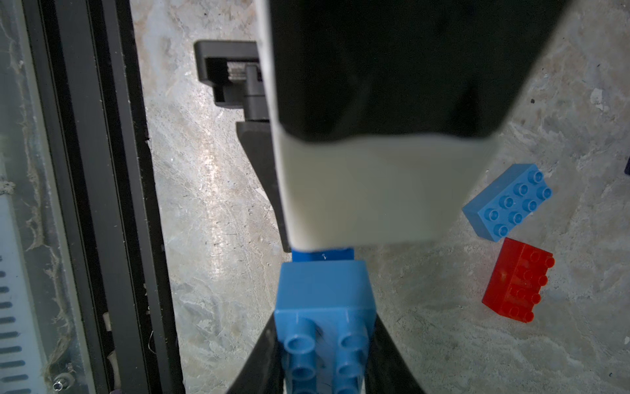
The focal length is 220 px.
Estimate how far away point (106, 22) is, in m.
0.153
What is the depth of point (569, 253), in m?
0.221
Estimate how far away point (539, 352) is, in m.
0.227
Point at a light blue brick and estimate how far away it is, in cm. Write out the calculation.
Position in the image: (323, 300)
Edge pixels: (274, 321), (375, 321)
Size in pixels = 375 - 274 = 101 px
Physical size ≈ 3.4 cm
Distance = focal length × physical size / size in pixels = 220 × 3.4 / 101 = 7.4 cm
